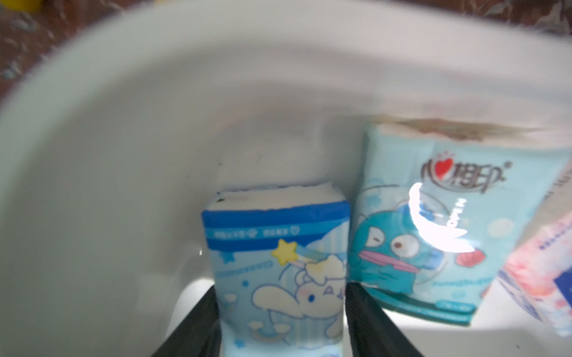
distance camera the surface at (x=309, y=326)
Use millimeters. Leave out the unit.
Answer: 74
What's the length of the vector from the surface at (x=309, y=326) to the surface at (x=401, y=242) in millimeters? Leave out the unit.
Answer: 44
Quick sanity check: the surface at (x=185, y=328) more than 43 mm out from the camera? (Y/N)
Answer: Y
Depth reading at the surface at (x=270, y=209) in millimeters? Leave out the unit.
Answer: 66
